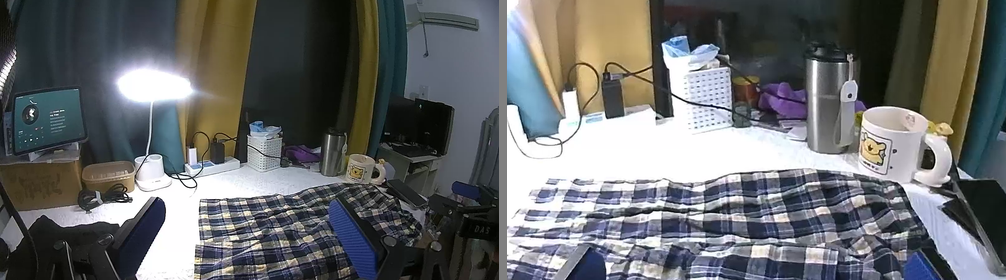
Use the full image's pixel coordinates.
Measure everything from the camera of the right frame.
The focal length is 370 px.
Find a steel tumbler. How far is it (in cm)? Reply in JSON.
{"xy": [828, 103], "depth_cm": 53.6}
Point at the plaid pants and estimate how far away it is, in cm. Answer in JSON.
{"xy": [699, 277], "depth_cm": 29.2}
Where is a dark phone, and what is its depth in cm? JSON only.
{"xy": [998, 223], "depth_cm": 36.4}
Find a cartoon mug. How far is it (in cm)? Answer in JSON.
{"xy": [896, 145], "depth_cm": 46.6}
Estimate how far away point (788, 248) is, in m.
0.319
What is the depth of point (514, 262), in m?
0.279
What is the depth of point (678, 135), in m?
0.653
